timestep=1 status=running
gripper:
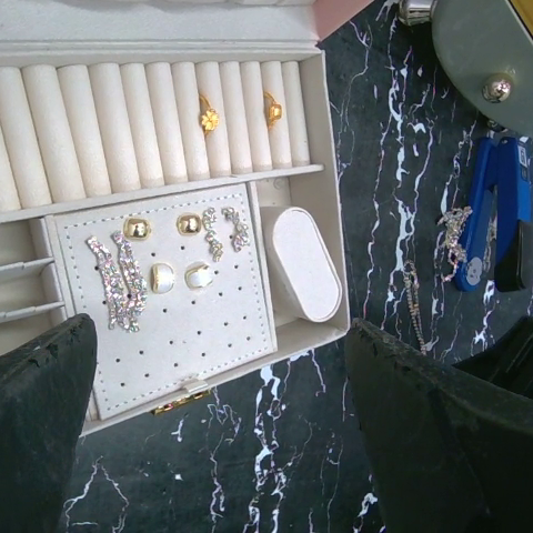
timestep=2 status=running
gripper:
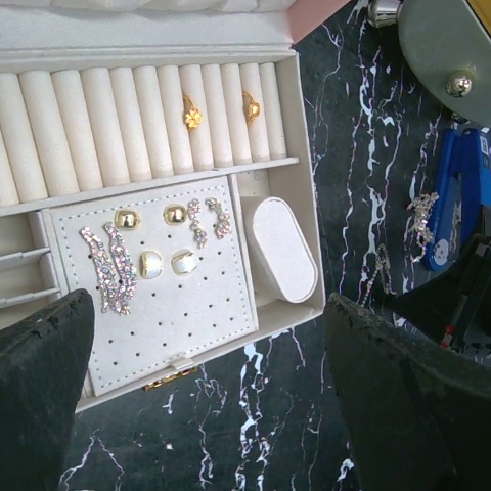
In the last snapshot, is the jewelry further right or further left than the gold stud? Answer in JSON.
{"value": "right"}

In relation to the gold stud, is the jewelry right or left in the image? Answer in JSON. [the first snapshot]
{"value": "right"}

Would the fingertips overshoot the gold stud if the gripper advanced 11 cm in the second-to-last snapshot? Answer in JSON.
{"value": true}

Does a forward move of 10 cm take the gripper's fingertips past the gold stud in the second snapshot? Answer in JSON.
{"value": true}

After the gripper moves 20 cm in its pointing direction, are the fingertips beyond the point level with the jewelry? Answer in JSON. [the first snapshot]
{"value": true}

